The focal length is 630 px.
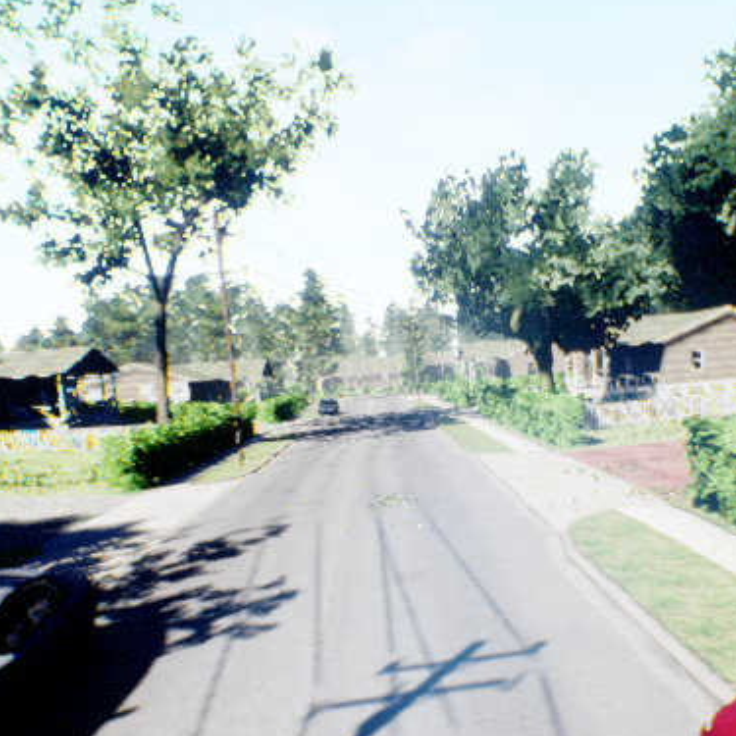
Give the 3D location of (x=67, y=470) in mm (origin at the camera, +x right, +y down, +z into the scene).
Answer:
(-14246, 5127, 32959)

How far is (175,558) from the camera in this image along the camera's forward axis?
1450 centimetres

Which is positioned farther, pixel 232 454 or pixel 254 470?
pixel 232 454

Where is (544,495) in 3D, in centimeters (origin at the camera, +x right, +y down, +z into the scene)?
(489, 352, 1648)

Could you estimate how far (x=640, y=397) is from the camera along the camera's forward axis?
49.4 m

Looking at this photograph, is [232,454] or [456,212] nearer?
[456,212]

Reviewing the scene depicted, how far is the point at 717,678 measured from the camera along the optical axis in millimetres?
6170

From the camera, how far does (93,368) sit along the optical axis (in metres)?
58.6

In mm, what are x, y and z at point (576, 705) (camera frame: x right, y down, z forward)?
(2254, 3659, 6281)

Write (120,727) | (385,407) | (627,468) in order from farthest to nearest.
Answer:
(385,407) > (627,468) > (120,727)

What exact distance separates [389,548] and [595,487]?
6.90 metres

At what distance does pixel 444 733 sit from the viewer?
243 inches

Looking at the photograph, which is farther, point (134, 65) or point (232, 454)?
point (232, 454)

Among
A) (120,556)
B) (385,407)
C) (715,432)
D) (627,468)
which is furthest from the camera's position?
(385,407)

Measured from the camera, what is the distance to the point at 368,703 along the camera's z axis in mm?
7000

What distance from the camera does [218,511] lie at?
19.5 m

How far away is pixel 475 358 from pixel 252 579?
221 ft

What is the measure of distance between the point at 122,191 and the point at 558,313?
21.2m

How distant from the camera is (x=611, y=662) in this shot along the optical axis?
7087 millimetres

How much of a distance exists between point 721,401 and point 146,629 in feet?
97.9

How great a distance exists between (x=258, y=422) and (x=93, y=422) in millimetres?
12918

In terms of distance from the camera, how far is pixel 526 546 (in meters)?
12.1

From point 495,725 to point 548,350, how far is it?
28.4m
